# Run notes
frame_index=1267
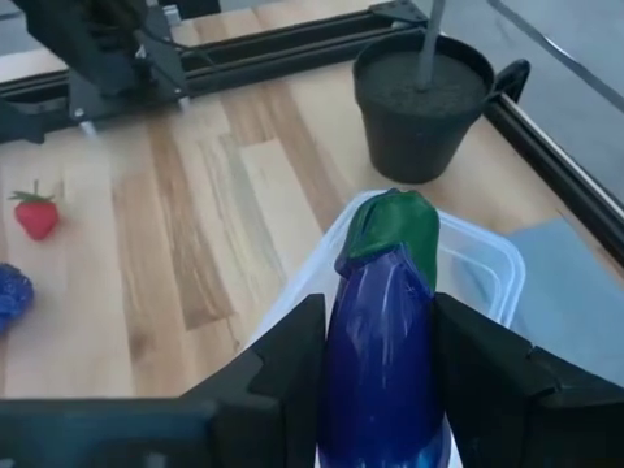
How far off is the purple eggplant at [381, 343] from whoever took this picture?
3.4 inches
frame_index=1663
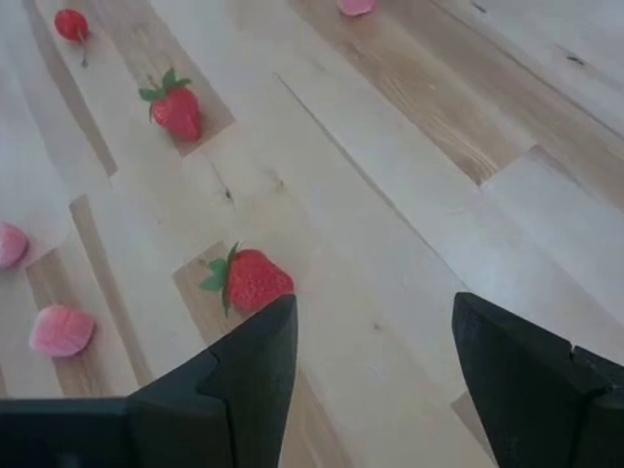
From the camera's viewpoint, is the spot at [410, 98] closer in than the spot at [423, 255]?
No
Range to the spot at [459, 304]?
3.9 inches
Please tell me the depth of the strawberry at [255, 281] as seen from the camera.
8.8 inches
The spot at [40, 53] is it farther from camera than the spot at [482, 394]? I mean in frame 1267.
Yes
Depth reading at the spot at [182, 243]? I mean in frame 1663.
10.7 inches
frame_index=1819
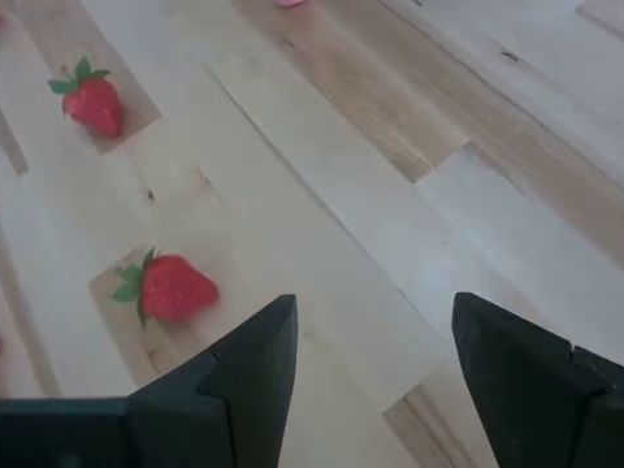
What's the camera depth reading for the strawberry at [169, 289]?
8.2 inches
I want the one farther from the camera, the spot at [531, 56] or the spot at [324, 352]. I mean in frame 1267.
The spot at [531, 56]
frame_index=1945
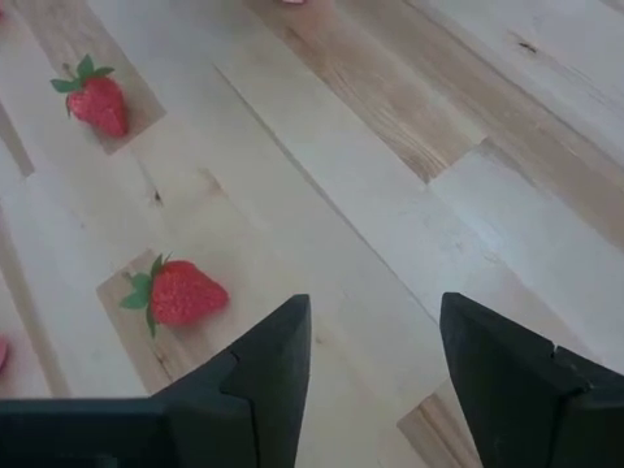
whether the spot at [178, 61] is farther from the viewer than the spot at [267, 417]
Yes
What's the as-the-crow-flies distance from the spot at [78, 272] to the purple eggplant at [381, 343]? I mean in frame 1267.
14.1 inches
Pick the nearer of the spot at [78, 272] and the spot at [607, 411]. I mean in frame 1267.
The spot at [607, 411]
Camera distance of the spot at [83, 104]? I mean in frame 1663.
13.9 inches
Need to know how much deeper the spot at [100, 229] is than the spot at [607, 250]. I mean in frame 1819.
2.5 inches
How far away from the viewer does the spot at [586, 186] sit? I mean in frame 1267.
14.7 inches
